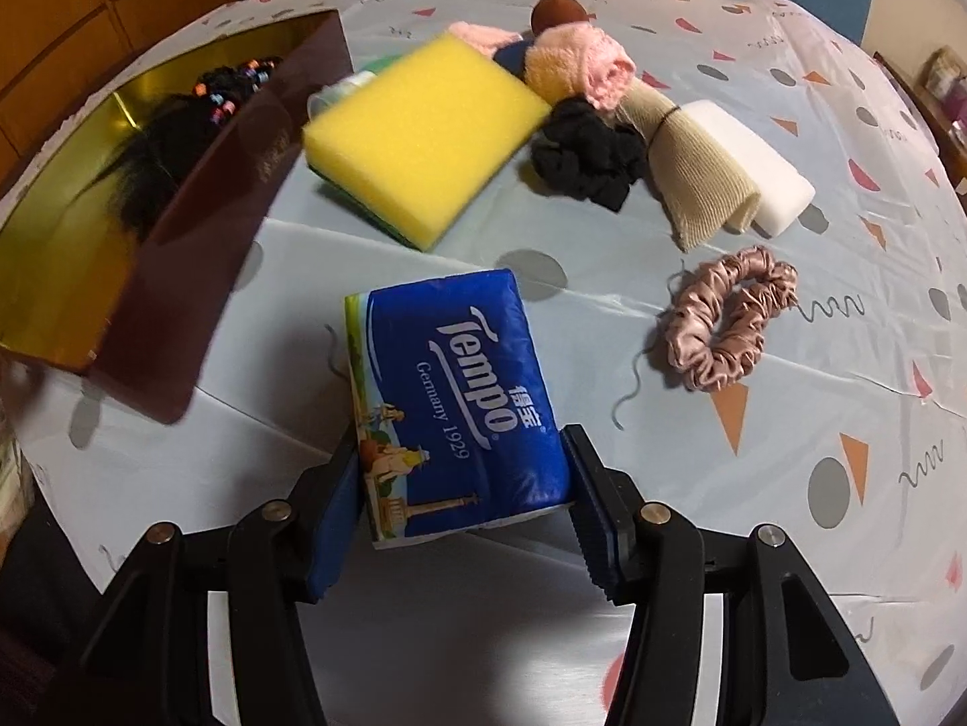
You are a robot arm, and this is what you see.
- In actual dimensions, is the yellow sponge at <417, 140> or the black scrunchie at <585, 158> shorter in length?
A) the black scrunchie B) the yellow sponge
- A
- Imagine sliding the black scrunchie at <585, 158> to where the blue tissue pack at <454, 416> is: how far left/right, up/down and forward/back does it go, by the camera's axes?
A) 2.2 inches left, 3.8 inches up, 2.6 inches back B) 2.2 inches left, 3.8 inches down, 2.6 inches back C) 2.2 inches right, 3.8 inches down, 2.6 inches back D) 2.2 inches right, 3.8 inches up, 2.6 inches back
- B
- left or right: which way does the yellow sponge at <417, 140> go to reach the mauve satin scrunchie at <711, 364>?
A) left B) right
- B
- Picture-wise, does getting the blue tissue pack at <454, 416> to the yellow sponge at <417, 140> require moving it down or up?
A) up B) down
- A
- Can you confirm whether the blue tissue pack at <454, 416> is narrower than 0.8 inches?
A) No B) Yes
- A
